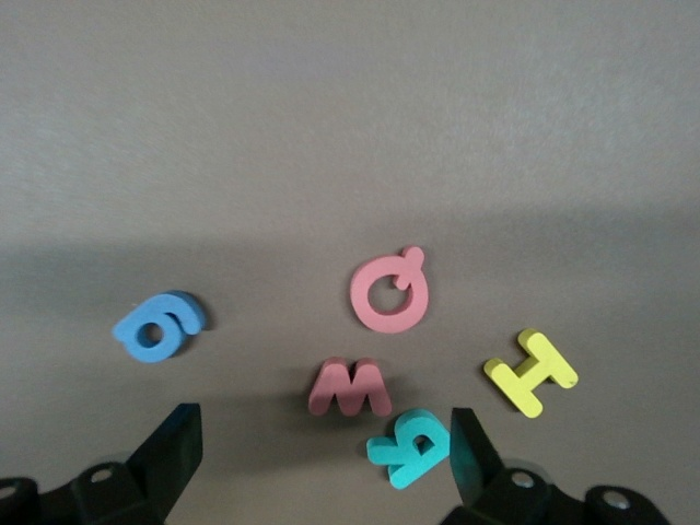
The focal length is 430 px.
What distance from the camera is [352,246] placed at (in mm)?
180

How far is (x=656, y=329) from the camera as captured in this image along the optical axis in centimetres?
19.4

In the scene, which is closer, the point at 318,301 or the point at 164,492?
the point at 164,492

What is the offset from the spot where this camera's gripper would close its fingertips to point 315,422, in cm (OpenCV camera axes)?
(-0.7, 0.9, 2.8)

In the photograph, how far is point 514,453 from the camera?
201mm

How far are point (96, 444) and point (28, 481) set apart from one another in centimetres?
8.2

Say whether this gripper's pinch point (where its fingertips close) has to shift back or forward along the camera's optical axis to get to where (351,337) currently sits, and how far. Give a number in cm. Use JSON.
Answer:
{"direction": "forward", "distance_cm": 2.3}

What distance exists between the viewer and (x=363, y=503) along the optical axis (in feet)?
0.659

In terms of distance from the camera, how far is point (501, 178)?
179 millimetres

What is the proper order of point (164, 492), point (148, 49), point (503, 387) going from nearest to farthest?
point (164, 492), point (148, 49), point (503, 387)

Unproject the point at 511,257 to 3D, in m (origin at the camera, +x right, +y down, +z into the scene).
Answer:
(0.069, -0.004, 0.185)

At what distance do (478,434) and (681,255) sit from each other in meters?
0.138

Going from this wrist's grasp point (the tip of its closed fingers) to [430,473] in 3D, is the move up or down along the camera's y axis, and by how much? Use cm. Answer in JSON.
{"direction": "down", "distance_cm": 3.5}

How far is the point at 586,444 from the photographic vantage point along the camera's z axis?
7.96 inches

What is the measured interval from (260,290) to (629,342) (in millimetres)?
170

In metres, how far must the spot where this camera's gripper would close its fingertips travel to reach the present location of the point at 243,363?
0.048

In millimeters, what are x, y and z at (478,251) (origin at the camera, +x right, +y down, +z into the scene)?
(54, -7, 184)

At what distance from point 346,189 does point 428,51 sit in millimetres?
64

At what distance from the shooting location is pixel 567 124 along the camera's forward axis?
0.581 ft

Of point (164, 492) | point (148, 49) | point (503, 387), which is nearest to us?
point (164, 492)

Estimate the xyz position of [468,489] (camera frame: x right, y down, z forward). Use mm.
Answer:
(34, 66, 125)

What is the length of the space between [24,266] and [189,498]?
12.5cm

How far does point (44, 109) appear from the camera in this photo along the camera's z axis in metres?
0.164

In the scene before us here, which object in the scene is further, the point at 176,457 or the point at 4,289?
the point at 4,289

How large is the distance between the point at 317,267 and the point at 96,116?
0.106 meters

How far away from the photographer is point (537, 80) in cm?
17.3

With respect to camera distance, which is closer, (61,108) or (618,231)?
(61,108)
